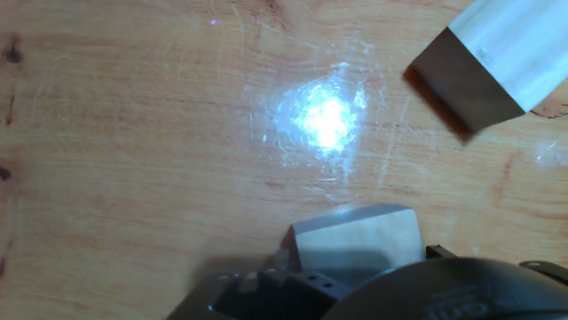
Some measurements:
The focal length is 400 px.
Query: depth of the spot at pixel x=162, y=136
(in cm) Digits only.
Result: 24.7
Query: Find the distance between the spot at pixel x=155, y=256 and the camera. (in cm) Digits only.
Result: 24.2
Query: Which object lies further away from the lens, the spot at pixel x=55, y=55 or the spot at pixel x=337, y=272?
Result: spot at pixel x=55, y=55
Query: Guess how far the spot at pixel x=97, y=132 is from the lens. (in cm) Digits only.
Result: 24.5
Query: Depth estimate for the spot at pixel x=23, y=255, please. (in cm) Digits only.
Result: 23.7
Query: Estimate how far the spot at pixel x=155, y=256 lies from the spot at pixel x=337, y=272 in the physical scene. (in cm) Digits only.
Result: 11.6
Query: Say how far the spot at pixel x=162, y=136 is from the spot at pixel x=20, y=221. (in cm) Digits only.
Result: 9.7
